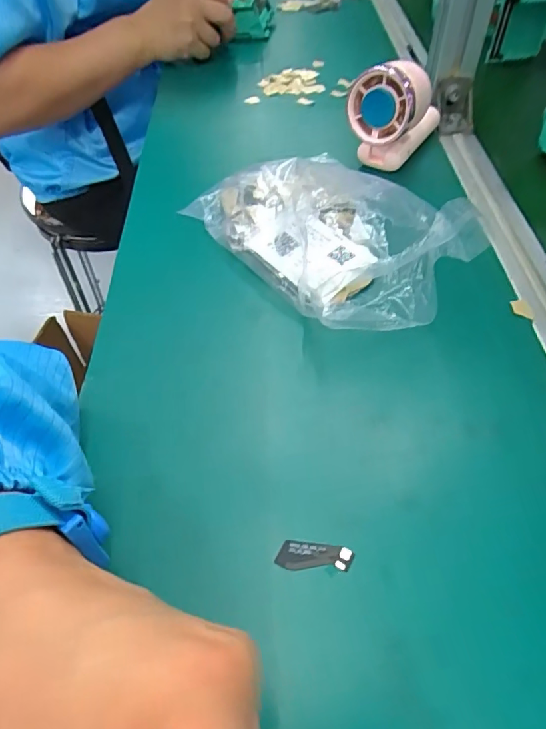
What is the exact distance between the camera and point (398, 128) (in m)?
0.42

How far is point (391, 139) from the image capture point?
1.420 feet

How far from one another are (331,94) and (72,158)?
1.269 ft

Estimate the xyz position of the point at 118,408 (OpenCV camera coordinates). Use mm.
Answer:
(-99, 28, 315)

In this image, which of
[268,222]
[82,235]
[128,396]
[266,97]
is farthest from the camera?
[82,235]

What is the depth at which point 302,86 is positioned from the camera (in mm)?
590

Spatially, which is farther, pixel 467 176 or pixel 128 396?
pixel 467 176

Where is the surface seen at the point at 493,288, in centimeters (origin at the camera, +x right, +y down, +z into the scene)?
(14.5, -5.0, 32.5)

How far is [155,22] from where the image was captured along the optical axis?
580mm

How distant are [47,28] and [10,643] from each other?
68.3 centimetres

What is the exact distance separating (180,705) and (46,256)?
254.5cm

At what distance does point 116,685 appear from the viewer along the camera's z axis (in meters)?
0.11

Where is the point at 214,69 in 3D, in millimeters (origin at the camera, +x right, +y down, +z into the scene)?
(-74, -377, 631)

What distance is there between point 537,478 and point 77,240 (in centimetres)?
83.3

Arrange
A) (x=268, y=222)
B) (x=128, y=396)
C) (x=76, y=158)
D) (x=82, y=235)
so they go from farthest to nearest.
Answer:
(x=82, y=235), (x=76, y=158), (x=268, y=222), (x=128, y=396)

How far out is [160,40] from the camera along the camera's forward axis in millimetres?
605

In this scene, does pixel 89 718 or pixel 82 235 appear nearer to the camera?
pixel 89 718

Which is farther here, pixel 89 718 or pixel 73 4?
pixel 73 4

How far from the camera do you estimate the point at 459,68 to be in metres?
0.50

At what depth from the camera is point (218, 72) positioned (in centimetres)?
62.8

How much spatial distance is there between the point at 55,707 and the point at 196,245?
344 millimetres

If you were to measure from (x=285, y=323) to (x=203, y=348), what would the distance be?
6.1 cm

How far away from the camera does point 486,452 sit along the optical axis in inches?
11.72
